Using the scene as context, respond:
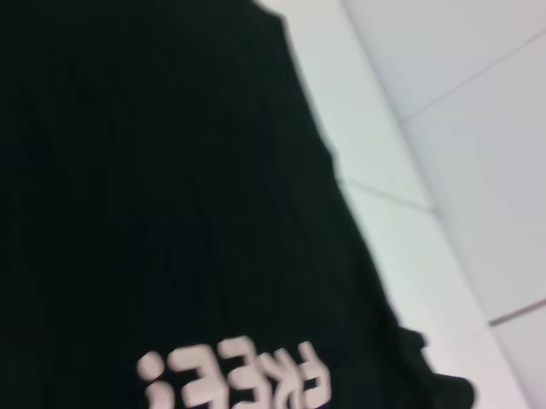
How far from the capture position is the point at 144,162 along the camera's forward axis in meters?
0.35

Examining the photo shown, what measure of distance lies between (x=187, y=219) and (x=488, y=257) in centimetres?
63.6

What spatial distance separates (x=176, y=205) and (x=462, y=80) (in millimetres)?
699

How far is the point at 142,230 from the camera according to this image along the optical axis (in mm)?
320

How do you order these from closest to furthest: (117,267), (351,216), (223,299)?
(117,267) → (223,299) → (351,216)

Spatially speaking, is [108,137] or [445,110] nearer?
[108,137]

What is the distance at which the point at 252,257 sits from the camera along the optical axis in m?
0.40

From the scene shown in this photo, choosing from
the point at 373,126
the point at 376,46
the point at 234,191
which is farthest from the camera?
the point at 376,46

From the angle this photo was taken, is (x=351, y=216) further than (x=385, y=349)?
Yes

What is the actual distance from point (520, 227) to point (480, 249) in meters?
0.07

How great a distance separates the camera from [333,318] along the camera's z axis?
0.45 metres

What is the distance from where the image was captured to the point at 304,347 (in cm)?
39.4

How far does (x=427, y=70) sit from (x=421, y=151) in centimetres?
14.5

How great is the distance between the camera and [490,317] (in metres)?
0.83

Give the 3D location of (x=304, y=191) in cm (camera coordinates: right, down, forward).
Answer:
(3.7, -1.7, 52.3)

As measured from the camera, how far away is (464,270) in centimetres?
85.7

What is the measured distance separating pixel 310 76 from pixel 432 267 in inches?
12.45

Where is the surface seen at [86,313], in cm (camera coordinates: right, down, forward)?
(-9.0, 5.3, 26.1)

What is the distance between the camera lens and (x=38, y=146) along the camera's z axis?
28.9 cm

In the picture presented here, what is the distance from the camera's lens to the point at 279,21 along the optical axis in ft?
2.29

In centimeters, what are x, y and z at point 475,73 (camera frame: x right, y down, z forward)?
(35.0, -22.6, 88.0)

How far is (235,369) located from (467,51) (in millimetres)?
766

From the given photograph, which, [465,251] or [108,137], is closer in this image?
[108,137]
